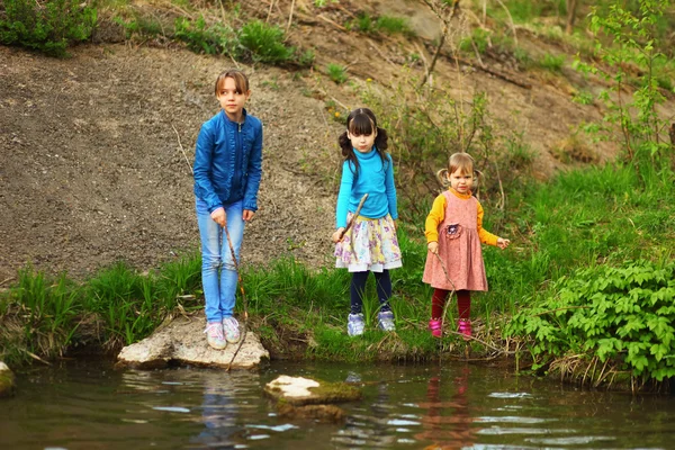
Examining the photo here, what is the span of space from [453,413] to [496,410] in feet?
1.01

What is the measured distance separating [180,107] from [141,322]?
3.76 metres

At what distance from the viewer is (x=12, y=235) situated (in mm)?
7473

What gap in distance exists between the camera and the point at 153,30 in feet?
35.5

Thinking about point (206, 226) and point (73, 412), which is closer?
point (73, 412)

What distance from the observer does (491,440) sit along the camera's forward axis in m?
4.89

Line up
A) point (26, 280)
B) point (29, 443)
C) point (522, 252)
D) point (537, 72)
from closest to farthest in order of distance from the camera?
point (29, 443)
point (26, 280)
point (522, 252)
point (537, 72)

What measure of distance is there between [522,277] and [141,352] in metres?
3.35

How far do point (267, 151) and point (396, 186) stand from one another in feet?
4.95

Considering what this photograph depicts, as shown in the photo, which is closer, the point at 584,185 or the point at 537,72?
the point at 584,185

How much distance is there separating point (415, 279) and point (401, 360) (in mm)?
1040

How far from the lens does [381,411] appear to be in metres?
5.45

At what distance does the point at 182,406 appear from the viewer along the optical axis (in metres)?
5.39

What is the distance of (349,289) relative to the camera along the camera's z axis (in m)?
7.62

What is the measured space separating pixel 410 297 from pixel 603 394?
6.76 ft

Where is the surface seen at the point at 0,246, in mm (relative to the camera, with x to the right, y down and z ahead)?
(-2731, 178, 7316)

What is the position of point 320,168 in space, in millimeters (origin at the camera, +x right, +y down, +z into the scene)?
(-186, -606, 9633)

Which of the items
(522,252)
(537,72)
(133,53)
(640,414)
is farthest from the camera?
(537,72)

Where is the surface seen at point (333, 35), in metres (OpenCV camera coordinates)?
(-0.05, -2.51, 11.96)

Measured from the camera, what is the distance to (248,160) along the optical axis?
21.8 ft

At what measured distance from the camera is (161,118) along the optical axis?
9.70m

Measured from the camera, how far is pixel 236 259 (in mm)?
6656

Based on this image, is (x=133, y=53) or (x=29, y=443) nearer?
(x=29, y=443)
